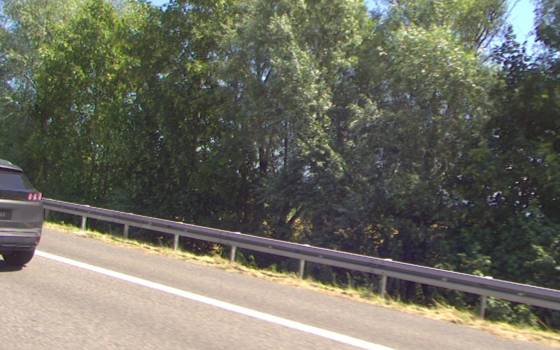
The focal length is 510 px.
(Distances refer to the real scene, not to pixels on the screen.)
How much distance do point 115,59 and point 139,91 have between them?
9.64ft

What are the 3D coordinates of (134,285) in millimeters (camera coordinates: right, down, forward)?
(-2267, 1685, 8126)

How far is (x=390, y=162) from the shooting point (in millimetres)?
13539

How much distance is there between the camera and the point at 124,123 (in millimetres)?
20019

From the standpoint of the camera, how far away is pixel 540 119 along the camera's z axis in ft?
39.7

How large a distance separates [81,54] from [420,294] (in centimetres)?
1550

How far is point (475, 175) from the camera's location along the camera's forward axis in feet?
38.7

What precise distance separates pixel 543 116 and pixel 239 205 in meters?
9.82

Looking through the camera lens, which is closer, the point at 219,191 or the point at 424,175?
the point at 424,175

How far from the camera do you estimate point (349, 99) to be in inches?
591

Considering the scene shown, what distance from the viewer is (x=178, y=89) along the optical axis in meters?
18.1

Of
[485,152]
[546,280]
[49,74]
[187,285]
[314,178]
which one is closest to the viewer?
[187,285]

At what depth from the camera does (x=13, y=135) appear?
2334 cm

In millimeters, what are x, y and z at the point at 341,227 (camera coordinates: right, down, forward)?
(1661, 1344, 13463)

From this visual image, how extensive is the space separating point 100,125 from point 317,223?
10781mm

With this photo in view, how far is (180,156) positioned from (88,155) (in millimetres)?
6139

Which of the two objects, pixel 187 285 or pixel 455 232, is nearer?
pixel 187 285

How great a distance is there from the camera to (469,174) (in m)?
11.8

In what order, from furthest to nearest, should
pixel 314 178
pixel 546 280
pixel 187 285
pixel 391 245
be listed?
pixel 314 178 → pixel 391 245 → pixel 546 280 → pixel 187 285

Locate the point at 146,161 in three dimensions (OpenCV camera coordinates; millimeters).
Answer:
(-4711, -440, 18769)

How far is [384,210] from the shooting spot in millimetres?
13393

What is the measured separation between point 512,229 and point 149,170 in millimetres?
12256

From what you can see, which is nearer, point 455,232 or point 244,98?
point 455,232
